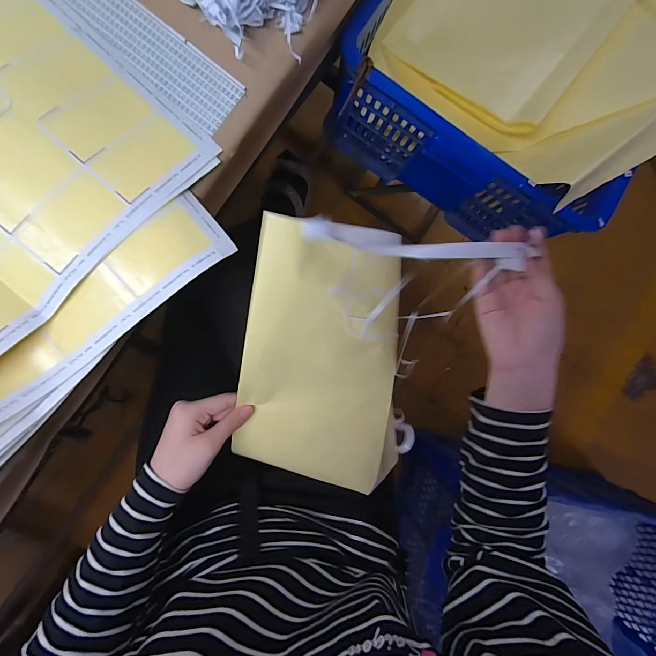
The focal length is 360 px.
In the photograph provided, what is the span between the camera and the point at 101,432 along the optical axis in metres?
1.11

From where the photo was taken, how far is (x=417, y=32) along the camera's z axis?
0.52m

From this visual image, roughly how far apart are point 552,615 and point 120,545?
361mm

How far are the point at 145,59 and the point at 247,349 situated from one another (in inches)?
11.14

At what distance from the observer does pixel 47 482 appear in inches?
40.78

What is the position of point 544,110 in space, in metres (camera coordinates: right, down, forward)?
(0.299, -0.302, 0.492)

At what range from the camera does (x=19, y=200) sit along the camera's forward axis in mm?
295

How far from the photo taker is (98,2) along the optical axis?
0.32m

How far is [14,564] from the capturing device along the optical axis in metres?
0.97

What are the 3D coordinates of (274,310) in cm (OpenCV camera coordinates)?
(-4.9, -1.6, 32.1)

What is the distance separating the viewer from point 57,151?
0.30 meters

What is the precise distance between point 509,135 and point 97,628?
0.74 m

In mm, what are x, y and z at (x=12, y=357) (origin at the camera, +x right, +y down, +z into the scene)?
(-265, 25, 299)

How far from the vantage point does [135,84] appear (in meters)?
0.32

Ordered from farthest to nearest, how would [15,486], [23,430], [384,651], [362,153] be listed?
[362,153], [15,486], [23,430], [384,651]

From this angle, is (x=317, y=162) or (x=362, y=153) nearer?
(x=362, y=153)

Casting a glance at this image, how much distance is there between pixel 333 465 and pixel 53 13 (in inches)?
20.27

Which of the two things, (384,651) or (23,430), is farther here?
(23,430)

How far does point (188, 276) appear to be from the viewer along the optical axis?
0.32m

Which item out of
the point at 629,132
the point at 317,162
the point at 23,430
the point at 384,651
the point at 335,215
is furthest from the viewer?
the point at 335,215

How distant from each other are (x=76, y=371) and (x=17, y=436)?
0.07m

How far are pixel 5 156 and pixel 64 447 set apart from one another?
1036 millimetres

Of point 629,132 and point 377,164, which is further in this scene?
point 377,164
